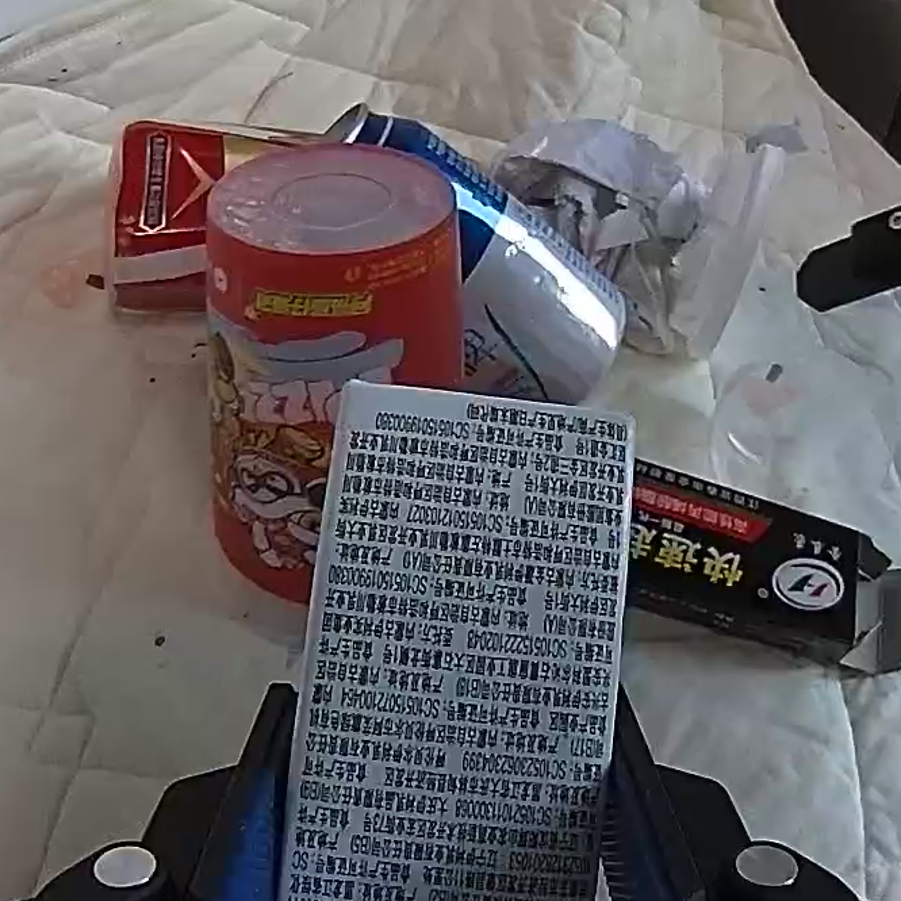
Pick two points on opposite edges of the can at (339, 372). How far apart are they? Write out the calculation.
Real span ≈ 5.8 cm
Opposite edges: (210, 376), (462, 370)
Span in pixels = √((462 − 210)² + (376 − 370)²) = 252 px
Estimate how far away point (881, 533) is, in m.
0.27
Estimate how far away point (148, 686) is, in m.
0.21
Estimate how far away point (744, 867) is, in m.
0.07
